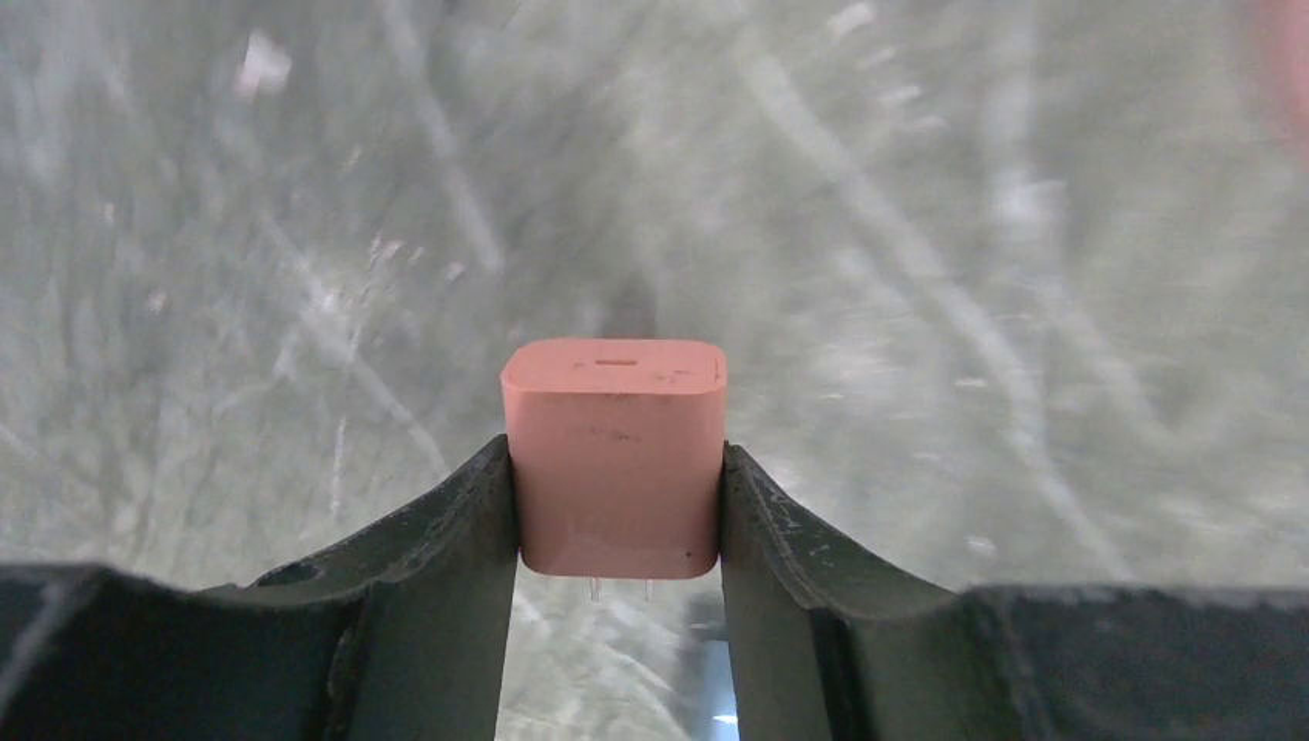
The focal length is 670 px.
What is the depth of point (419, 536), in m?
0.090
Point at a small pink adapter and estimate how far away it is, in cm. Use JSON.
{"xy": [615, 402], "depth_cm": 11.7}
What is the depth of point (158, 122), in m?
0.155
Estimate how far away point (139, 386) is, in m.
0.171
